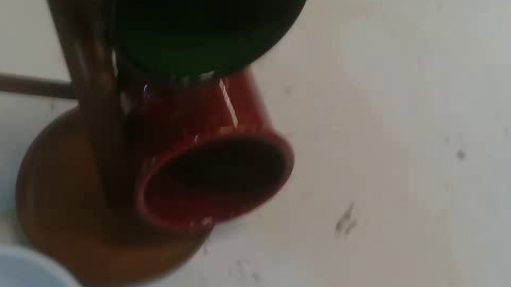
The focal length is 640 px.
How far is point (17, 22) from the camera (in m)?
0.544
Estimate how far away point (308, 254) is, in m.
0.459
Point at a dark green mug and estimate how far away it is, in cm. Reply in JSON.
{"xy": [185, 28], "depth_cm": 29.1}
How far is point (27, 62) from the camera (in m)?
0.529
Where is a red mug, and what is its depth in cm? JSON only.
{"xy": [212, 157], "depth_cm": 43.9}
